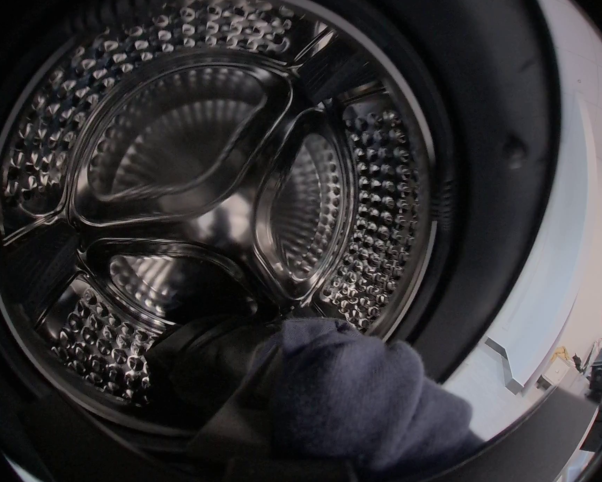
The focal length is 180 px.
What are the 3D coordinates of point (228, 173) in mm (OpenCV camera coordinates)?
(-97, -91, 228)

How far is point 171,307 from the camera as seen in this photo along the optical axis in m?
0.279

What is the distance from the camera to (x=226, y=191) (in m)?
0.233

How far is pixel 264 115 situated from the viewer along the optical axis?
0.234 meters

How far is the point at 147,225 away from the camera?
20.8cm

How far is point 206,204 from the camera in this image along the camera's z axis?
0.748 ft

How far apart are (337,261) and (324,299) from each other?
88 mm

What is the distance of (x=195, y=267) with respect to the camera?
0.868 ft

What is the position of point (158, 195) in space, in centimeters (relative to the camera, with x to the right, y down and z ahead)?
(-18.8, -6.2, 19.9)

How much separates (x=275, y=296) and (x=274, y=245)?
0.357 ft

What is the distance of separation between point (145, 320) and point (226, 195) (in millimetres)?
281

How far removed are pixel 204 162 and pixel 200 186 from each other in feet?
0.107

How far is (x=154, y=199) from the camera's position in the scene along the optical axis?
0.199 m

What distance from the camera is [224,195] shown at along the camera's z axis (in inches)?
9.20

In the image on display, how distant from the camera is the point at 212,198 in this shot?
228mm

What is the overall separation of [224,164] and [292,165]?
0.108 metres

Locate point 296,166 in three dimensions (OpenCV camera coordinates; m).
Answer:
(-0.008, -0.124, 0.290)

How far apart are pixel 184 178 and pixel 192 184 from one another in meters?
0.013
